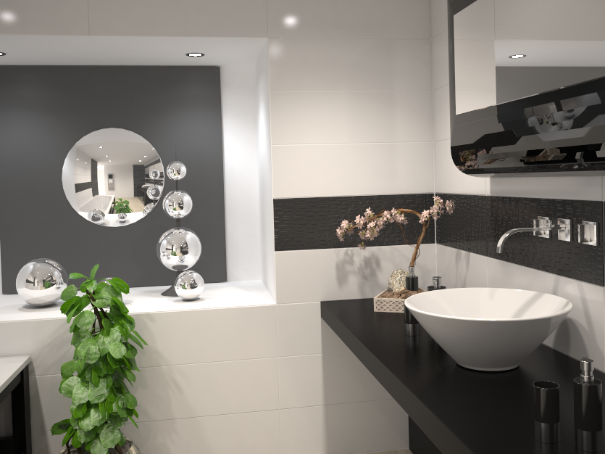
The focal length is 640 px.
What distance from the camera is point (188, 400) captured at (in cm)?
338

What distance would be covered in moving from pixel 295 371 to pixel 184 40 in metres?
1.84

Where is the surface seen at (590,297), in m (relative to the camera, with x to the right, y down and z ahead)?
(0.96, 0.24, 2.14)

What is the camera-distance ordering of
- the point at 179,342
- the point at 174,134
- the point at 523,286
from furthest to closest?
the point at 174,134
the point at 179,342
the point at 523,286

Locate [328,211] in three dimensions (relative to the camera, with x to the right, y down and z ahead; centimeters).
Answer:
(14, -8, 343)

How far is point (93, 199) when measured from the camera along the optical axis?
399 cm

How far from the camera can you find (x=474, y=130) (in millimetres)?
2386

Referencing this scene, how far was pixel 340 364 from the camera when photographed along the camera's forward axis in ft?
11.5

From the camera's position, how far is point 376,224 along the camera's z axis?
3.48m

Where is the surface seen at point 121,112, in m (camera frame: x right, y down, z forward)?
(-1.13, -0.72, 4.02)

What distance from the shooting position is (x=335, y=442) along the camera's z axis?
352 centimetres

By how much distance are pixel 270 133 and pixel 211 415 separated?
150 centimetres

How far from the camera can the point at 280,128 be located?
336 cm

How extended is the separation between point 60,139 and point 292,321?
1853mm

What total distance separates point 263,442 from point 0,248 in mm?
2001

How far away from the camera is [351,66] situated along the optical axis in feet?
11.1

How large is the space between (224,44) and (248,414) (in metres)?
1.98

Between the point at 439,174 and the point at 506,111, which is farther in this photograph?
the point at 439,174

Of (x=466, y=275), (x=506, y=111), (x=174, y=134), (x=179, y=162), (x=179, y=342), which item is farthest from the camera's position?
(x=174, y=134)

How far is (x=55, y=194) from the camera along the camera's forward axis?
399 centimetres

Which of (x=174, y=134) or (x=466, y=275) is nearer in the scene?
(x=466, y=275)

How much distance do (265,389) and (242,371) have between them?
0.16 meters
